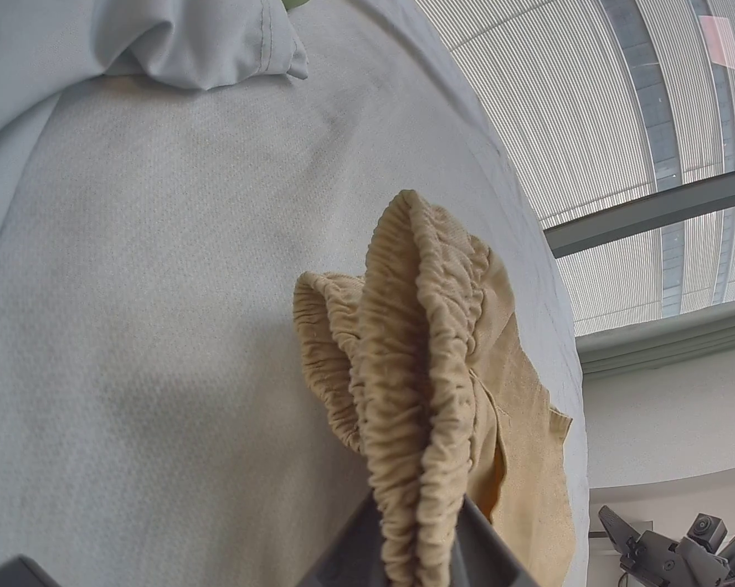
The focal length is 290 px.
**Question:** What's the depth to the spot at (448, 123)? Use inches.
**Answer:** 14.7 in.

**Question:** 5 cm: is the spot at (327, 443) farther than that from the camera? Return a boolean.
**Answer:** True

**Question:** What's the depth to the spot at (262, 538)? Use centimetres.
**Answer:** 7.5 cm.

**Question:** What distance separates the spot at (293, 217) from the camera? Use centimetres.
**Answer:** 13.3 cm.

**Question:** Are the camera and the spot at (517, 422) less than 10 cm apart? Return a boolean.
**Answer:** False

